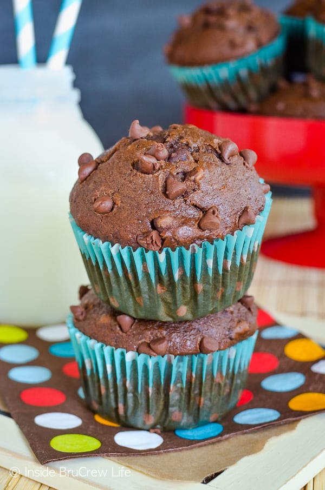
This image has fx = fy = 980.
[INFO] depth to the teal cupcake liner seen at (174,273) (inches): 13.8
[INFO] the spot at (104,243) z distance from camera (inches): 14.0
[INFO] the spot at (212,376) camera range (inches): 14.6
[INFO] the spot at (212,376) to the teal cupcake liner seen at (174,273) dist (inches): 1.8
[INFO] camera depth of the spot at (53,405) (inches): 15.1
